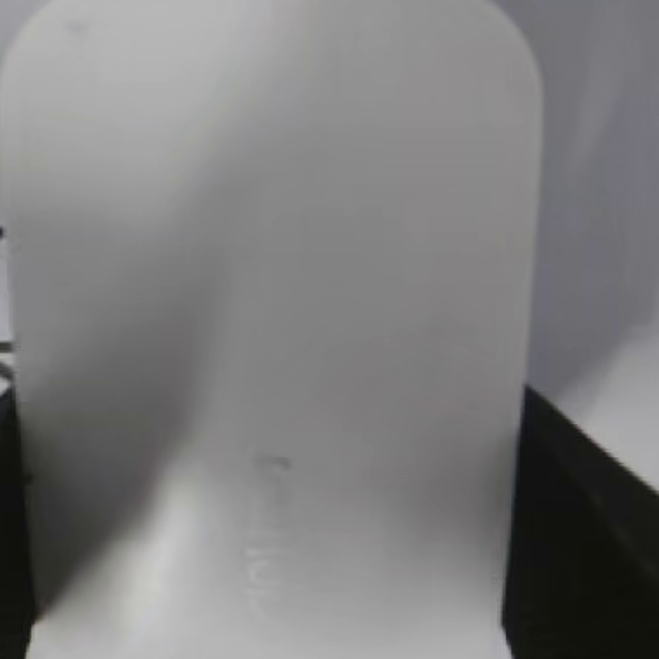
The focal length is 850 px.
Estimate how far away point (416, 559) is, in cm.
10.8
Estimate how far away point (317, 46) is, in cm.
9.3
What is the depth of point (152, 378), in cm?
10.2
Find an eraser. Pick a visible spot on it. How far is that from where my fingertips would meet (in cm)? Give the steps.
Where the fingertips would meet: pixel (266, 437), depth ≈ 12.1 cm
Eraser: pixel (273, 310), depth ≈ 10.0 cm
Forward = object depth − fingertip depth = 10.0 − 12.1 = -2.1 cm
Right of the fingertips ≈ 0.1 cm
Down from the fingertips ≈ -1.9 cm
Distance = √(forward² + right² + down²) = √((-2.1)² + 0.1² + (-1.9)²) = 2.8 cm
